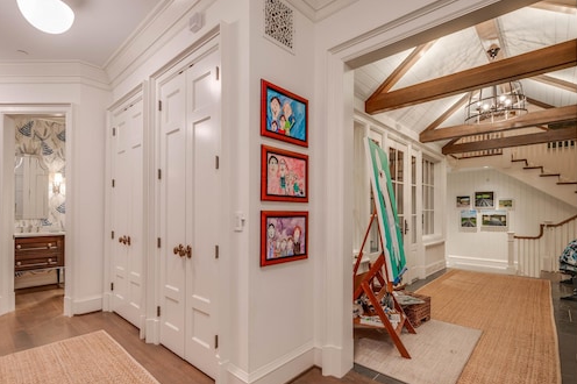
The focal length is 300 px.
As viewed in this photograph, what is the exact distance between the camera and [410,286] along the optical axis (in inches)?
212

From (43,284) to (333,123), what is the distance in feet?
17.5

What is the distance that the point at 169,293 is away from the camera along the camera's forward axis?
257cm

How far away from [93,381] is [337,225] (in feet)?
7.09

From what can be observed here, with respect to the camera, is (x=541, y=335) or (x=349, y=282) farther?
(x=541, y=335)

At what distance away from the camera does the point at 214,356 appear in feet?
6.88

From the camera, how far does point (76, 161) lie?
11.5ft

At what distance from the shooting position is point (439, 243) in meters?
6.98

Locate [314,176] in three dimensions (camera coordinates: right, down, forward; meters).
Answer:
(0.19, -0.12, 2.48)

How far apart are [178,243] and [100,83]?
272 centimetres

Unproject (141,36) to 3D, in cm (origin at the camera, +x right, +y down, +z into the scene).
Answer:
(-151, -157, 301)

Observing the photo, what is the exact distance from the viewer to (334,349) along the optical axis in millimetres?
2302

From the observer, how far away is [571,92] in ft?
19.5

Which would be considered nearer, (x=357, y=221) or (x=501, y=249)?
(x=357, y=221)

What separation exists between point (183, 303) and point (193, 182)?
3.37 feet

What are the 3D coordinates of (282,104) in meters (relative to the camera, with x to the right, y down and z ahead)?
(-0.06, -0.62, 2.21)

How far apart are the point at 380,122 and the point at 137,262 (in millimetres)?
4027

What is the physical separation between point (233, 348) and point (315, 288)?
0.81m

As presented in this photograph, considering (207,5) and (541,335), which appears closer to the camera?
(207,5)

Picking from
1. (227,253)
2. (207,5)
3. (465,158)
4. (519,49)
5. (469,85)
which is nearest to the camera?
(227,253)

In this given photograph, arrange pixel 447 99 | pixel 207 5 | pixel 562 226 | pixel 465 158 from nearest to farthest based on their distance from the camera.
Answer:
pixel 207 5 < pixel 447 99 < pixel 562 226 < pixel 465 158

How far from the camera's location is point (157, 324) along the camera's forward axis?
2.67 meters

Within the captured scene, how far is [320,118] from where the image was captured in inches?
98.2
